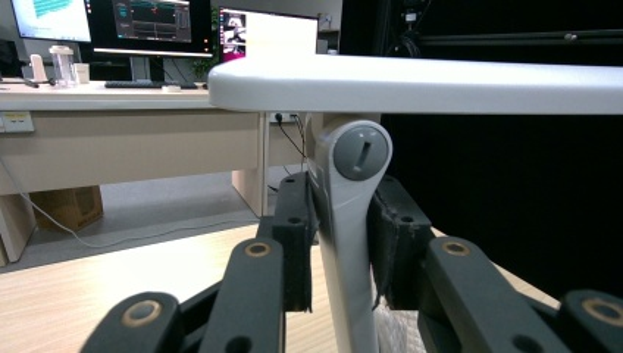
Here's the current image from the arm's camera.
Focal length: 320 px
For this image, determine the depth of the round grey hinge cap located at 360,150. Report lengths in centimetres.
7.7
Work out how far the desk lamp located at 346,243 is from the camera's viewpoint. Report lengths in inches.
3.5
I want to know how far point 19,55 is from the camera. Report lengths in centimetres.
346.2
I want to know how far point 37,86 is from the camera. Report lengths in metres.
1.415
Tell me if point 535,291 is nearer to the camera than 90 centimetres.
Yes
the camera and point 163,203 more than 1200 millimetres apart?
Yes
